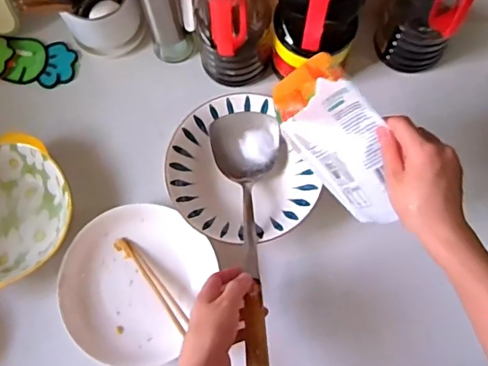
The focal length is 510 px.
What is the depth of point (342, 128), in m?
0.537
